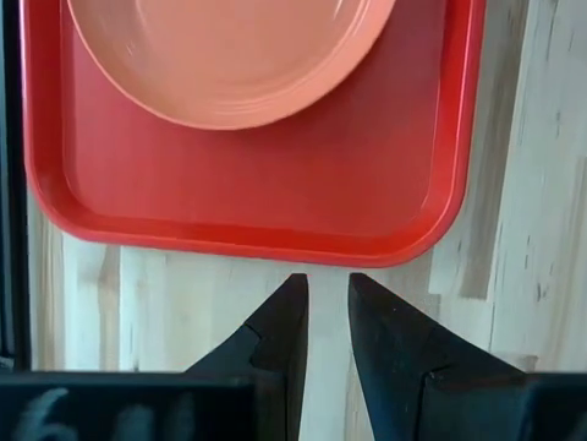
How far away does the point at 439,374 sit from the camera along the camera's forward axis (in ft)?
0.189

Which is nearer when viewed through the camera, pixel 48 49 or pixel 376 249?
pixel 376 249

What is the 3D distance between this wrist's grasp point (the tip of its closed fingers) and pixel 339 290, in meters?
0.219

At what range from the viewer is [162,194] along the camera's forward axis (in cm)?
33.9

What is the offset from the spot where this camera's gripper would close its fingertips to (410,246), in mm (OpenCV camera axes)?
(75, -1, 180)

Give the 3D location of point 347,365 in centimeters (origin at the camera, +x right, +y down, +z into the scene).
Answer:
(4.6, 12.1, 32.9)

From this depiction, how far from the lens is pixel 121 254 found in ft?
1.160

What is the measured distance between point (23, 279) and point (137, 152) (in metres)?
0.168

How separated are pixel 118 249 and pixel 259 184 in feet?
0.471

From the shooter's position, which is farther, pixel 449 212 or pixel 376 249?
pixel 376 249

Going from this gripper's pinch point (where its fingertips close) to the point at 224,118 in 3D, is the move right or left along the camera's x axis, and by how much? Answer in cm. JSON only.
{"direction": "left", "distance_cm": 6.2}

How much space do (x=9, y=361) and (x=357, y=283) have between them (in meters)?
0.400

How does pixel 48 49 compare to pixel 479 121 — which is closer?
pixel 479 121

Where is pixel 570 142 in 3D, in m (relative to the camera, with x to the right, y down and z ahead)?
(0.201, -0.056, 0.283)

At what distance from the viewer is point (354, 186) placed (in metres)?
0.310

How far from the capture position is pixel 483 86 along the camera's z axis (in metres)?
0.289

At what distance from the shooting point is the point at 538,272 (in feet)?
0.972

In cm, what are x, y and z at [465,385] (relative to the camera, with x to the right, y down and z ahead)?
(2.2, 2.1, 5.1)

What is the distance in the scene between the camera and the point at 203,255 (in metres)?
0.340

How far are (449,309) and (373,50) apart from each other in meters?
0.208

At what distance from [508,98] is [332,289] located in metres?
0.196

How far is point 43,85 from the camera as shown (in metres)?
0.334

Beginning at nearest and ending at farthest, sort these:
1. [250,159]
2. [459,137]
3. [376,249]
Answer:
[459,137] → [376,249] → [250,159]

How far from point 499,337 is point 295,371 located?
29.8 cm

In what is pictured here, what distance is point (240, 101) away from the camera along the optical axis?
0.301 m

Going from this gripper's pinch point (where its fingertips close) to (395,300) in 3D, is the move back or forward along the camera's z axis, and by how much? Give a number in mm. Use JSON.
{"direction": "back", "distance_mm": 22}

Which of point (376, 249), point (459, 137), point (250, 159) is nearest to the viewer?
point (459, 137)
